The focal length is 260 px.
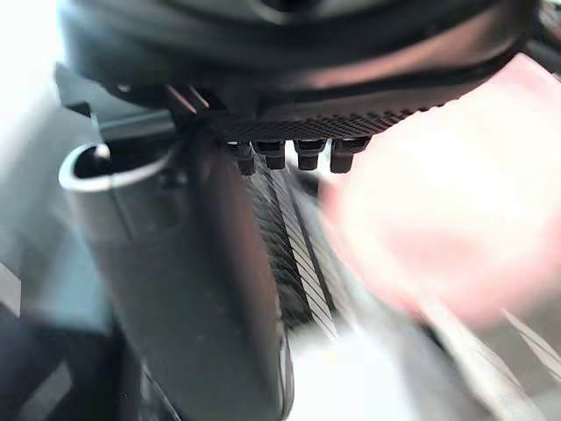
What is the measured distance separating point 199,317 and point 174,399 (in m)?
0.028

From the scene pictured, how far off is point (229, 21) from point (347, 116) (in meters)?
0.033

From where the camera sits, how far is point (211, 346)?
0.071 meters

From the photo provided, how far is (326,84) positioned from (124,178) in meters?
0.041

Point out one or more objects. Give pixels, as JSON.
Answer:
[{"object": "cup", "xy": [447, 228]}]

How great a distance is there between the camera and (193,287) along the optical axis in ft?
0.200

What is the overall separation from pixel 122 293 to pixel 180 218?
0.023 metres

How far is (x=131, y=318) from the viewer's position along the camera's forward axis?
62 mm

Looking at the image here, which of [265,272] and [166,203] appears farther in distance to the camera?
[265,272]

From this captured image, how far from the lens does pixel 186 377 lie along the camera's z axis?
0.073 metres

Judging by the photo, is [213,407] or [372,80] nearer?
[372,80]

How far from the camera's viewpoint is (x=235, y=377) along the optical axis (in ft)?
0.252

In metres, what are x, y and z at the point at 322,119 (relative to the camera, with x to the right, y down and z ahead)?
(0.009, -0.024, 0.066)

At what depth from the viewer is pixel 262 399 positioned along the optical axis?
84mm

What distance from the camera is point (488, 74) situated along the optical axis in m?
0.052

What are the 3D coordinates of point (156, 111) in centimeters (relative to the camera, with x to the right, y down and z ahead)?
(-2.4, -2.0, 5.1)

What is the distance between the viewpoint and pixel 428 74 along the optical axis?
0.163ft
